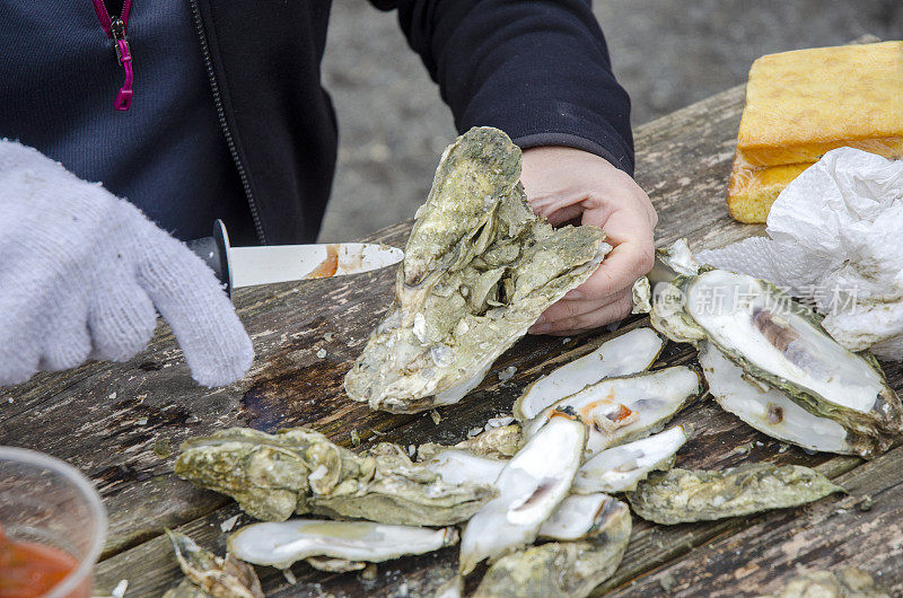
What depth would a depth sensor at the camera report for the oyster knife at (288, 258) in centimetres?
roughly 52.9cm

